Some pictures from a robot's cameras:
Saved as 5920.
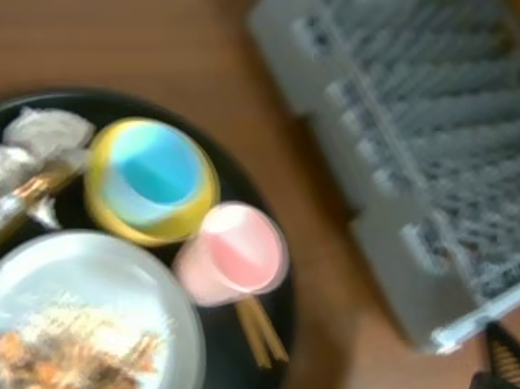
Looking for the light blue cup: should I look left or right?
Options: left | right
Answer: left
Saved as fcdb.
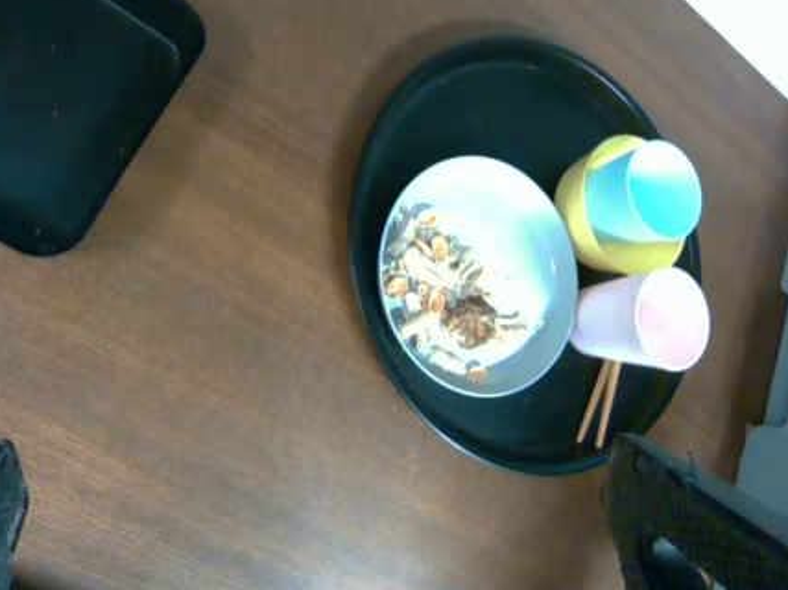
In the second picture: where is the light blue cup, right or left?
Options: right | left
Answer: right
